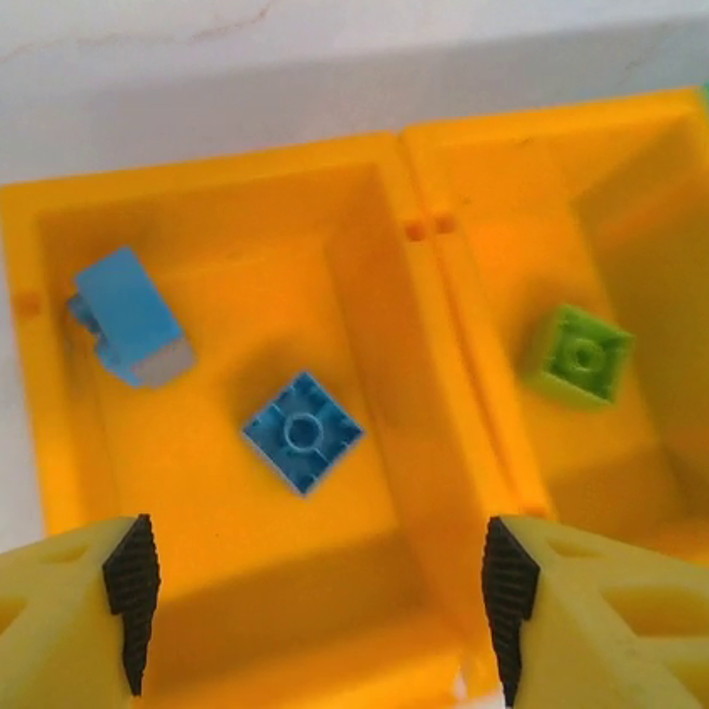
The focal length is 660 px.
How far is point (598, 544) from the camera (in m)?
0.078
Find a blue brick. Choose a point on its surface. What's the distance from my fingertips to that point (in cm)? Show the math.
Where the fingertips would meet: pixel (318, 550), depth ≈ 9.4 cm
Blue brick: pixel (300, 431), depth ≈ 23.2 cm
Ahead = object depth − fingertip depth = 23.2 − 9.4 = 13.8 cm
Right of the fingertips ≈ -0.4 cm
Down from the fingertips ≈ 1.0 cm
Distance = √(ahead² + right² + down²) = √(13.8² + (-0.4)² + 1.0²) = 13.8 cm
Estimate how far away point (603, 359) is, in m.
0.264
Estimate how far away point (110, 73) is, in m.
0.279
